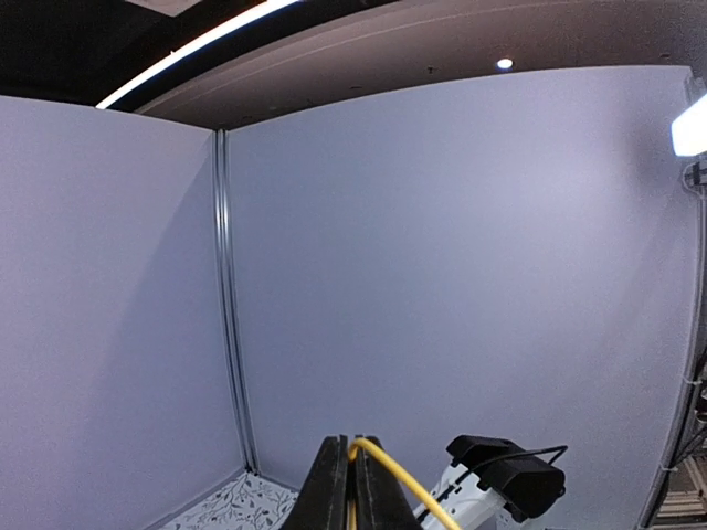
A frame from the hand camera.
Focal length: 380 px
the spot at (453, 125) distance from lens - 64.2 cm
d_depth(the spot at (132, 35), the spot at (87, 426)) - 186.6 cm
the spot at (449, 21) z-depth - 206.1 cm
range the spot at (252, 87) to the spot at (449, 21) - 177.3 cm
